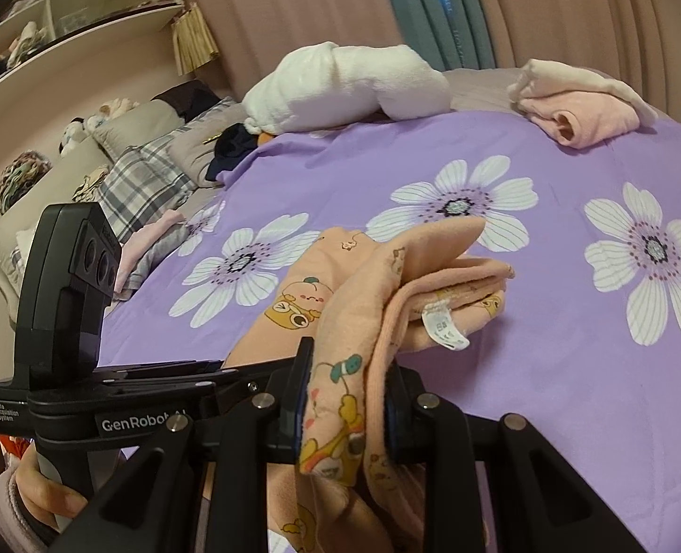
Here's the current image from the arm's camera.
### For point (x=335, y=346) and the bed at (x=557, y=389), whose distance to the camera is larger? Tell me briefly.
I'd go with the bed at (x=557, y=389).

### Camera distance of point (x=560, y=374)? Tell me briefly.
16.7 cm or so.

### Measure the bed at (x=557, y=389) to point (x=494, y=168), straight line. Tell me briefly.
It's about 35.0 cm.

